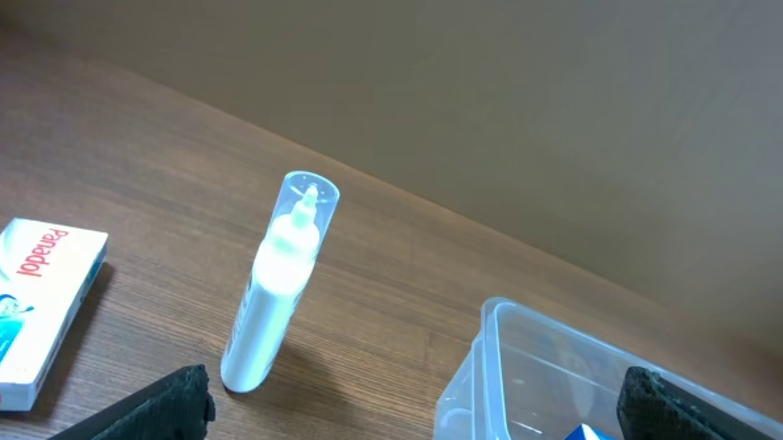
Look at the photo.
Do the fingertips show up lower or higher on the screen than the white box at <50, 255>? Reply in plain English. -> In the image, the fingertips appear lower than the white box at <50, 255>.
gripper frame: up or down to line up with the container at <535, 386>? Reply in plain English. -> For pointing at the container at <535, 386>, the required vertical shift in the gripper's frame is down.
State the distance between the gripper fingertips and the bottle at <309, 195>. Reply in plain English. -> The fingertips are 14.9 cm from the bottle at <309, 195>.
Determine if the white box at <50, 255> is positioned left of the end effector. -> Yes.
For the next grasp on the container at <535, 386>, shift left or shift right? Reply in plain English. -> Right.
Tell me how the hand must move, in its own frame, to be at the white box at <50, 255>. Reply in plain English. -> Using the gripper's own axes, the move from the fingertips to the white box at <50, 255> is 21.5 cm to the left, 4.6 cm down and 14.6 cm forward.
